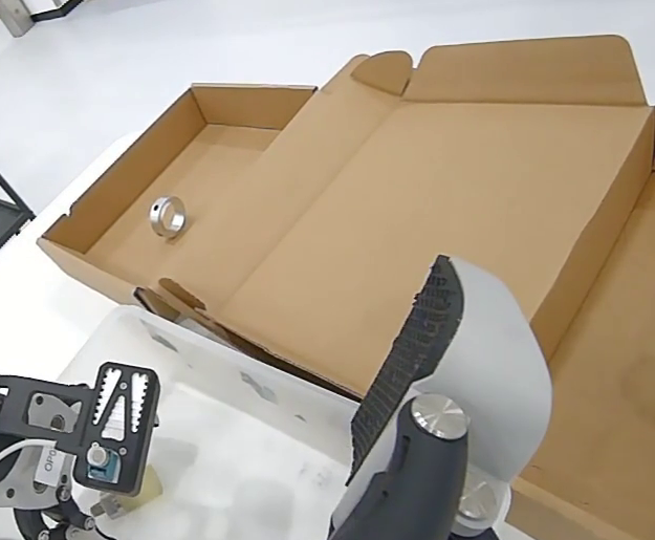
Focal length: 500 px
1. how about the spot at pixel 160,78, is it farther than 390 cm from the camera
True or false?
False
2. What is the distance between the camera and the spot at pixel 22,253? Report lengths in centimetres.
66.2
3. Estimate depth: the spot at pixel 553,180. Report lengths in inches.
16.7
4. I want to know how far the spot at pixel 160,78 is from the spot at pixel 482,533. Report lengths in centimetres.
278.9
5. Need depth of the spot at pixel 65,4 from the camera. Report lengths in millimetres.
3891
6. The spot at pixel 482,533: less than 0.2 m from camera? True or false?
True
